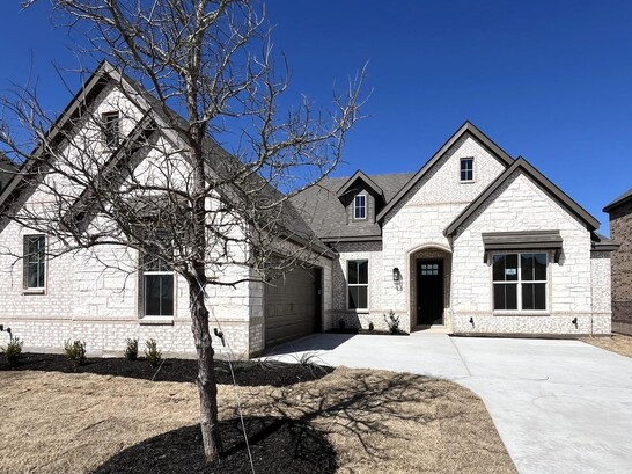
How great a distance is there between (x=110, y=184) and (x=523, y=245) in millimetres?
14376

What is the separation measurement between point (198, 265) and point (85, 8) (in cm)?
257

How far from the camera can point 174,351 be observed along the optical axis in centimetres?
1057

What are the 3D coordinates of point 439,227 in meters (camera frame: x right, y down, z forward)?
(4.80, -0.35, 17.65)

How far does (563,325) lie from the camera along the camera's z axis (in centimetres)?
1541

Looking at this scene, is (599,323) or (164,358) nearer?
(164,358)

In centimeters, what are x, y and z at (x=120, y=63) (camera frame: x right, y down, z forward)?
(-182, -161, 411)

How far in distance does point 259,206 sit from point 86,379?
20.9ft

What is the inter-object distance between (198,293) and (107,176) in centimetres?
147

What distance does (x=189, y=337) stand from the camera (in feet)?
34.6

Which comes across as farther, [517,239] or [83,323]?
[517,239]

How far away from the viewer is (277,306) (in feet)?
41.7

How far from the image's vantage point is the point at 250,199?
451 cm

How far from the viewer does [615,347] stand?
1350 cm

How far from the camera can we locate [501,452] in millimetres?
5057

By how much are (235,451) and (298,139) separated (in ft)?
10.9

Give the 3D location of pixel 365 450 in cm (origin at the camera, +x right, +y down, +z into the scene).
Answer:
(56, 244, 503)

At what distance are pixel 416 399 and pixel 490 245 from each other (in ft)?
32.1

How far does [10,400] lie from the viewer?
716 centimetres

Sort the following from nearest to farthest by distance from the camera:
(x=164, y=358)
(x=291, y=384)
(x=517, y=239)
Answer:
(x=291, y=384), (x=164, y=358), (x=517, y=239)

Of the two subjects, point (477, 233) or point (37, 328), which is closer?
point (37, 328)

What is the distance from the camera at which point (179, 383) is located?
26.5 feet

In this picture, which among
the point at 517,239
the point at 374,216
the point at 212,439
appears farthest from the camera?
the point at 374,216
